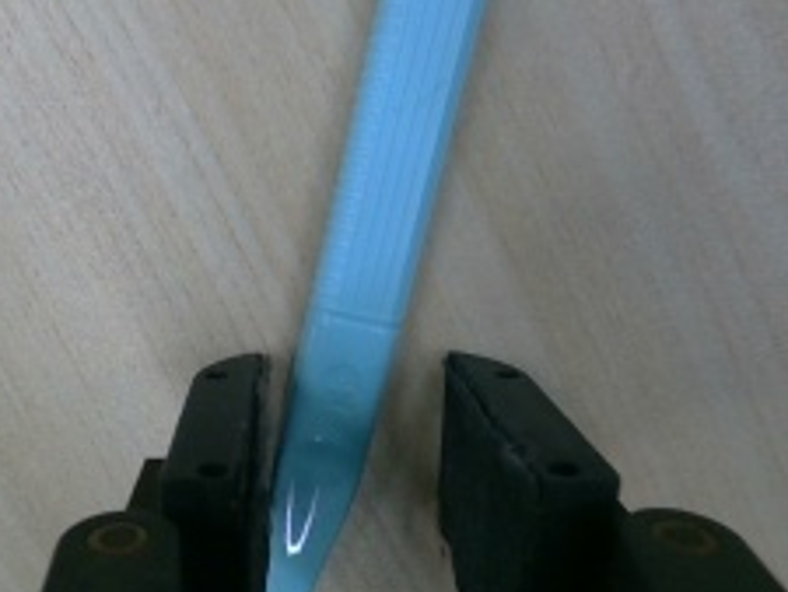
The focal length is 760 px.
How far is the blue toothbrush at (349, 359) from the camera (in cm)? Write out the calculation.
Real size ≈ 1.2 cm
Opposite edges: (300, 348), (389, 369)
Size in pixels = √((389 - 300)² + (369 - 348)²) = 91 px
Depth = focal length × real size / size in pixels = 760 × 1.2 / 91 = 10.0 cm
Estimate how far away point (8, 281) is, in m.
0.109
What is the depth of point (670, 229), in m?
0.100
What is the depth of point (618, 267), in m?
0.102
